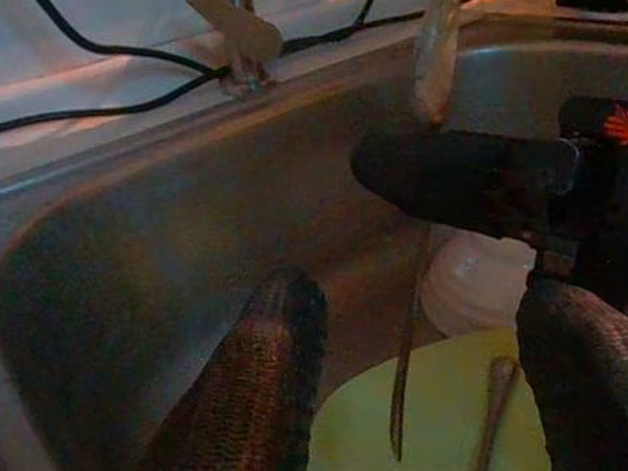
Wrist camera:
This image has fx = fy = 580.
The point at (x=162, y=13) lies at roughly 44.9 cm from the camera.
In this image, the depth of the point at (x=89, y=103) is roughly 42.4 cm.
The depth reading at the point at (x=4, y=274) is 29.6 cm.
